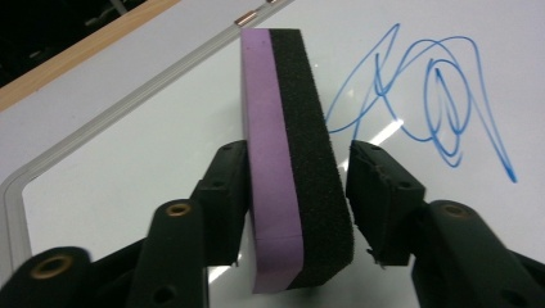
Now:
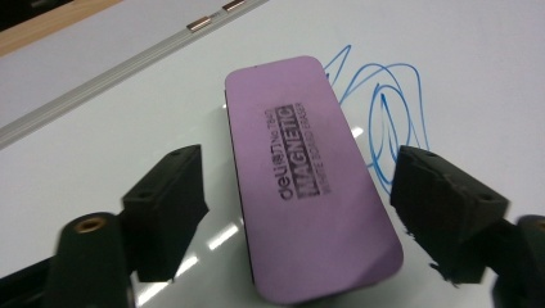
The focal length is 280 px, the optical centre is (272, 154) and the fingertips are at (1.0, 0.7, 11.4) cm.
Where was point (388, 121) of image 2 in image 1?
[445, 95]
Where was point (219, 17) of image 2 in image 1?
[264, 10]
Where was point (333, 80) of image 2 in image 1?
[383, 60]
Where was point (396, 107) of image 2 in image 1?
[453, 80]
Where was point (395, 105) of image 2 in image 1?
[452, 79]
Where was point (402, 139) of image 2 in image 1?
[462, 112]
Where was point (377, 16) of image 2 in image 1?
out of view
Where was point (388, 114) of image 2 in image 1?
[445, 88]
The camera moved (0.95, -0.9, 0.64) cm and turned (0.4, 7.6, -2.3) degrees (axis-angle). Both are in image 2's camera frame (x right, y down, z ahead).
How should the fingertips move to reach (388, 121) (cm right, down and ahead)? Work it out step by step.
Match in image 1: (445, 95)
Lens distortion: small
Without the rotation = (445, 95) rotated by (-0.4, -7.6, 2.3) degrees = (399, 107)
Disparity in y = 107 - 121 = -14 px
Pixels from centre = 107 - 154 = -47 px
Depth = (focal length * move down - pixels from centre * move ahead) / disparity = (280 * (-0.9) - (-47) * 0.64) / (-14) = (-252 - (-30.08)) / (-14) = -221.92 / (-14) = 15.9 cm
Right of the camera = (x - centre x) * depth / focal length = (388 - 272) * 15.9 / 280 = 6.6 cm
Down from the camera = (y - centre y) * depth / focal length = (121 - 154) * 15.9 / 280 = -1.9 cm
From the fingertips = (right, down, depth) - fingertips = (6.6, -1.9, 15.9) - (1.0, 0.7, 11.4) = (5.6, -2.6, 4.5) cm
Between the fingers? no
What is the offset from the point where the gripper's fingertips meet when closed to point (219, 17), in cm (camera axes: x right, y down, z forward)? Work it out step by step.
Match in image 1: (264, 10)
Lens distortion: small, but the point shifts too little to triangulate reliably
Depth: about 21.9 cm
Right of the camera = (x - centre x) * depth / focal length = (219 - 272) * 21.9 / 280 = -4.1 cm
Down from the camera = (y - centre y) * depth / focal length = (17 - 154) * 21.9 / 280 = -10.7 cm
From the fingertips = (right, down, depth) - fingertips = (-4.1, -10.7, 21.9) - (1.0, 0.7, 11.4) = (-5.1, -11.4, 10.5) cm
Between the fingers? no
